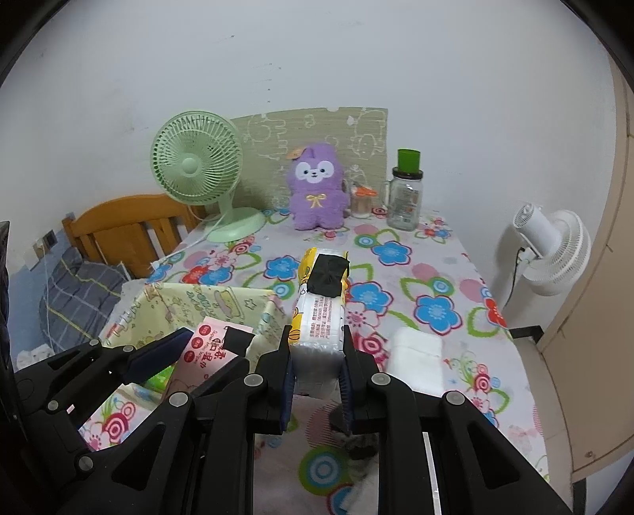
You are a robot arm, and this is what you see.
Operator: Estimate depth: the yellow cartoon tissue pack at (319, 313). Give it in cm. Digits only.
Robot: 10.4
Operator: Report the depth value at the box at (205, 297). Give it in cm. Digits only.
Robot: 28.7
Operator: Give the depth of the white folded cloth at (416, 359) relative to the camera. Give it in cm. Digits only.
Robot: 25.8
